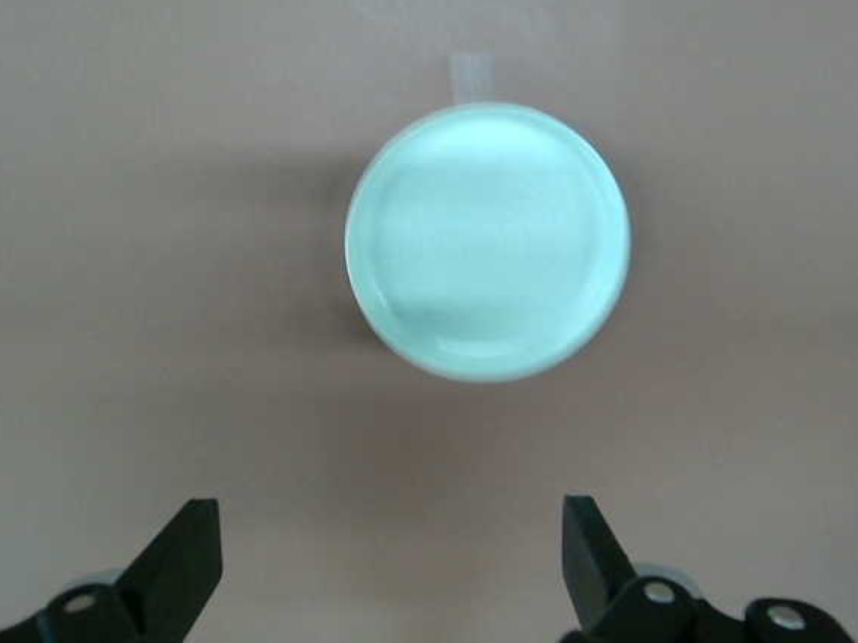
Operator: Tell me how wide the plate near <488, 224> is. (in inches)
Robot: 7.5 inches.
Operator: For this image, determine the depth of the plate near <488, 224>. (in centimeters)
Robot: 39.6 centimeters.
